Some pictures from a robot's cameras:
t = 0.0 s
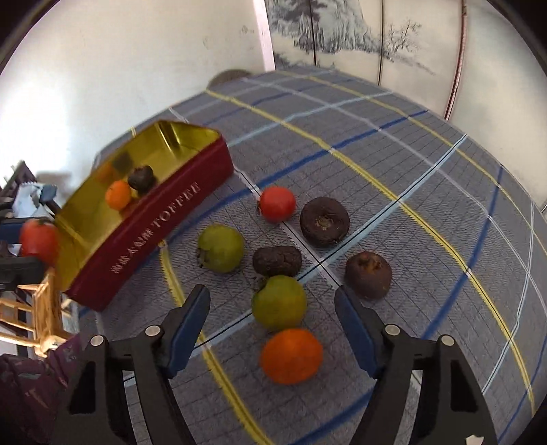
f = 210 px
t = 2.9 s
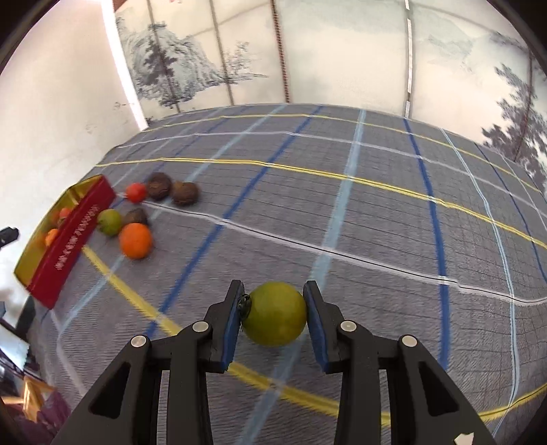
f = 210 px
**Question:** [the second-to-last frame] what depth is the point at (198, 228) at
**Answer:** about 18.8 cm

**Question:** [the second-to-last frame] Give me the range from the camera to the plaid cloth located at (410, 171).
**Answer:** about 20.2 cm

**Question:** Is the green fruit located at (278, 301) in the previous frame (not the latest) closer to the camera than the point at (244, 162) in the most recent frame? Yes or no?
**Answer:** yes

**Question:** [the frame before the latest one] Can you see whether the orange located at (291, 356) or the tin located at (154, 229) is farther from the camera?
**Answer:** the tin

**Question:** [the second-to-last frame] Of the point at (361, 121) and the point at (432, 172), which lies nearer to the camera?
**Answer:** the point at (432, 172)

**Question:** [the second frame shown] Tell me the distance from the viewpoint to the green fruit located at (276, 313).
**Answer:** about 9.4 cm

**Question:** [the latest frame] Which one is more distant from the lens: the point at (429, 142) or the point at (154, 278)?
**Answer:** the point at (429, 142)

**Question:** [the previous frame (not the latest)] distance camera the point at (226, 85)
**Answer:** about 44.9 cm

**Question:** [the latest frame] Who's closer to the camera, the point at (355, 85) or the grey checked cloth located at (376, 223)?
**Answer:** the grey checked cloth located at (376, 223)

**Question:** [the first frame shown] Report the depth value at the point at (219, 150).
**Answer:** about 19.1 cm

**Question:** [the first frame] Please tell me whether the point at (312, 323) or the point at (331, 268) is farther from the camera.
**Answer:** the point at (331, 268)

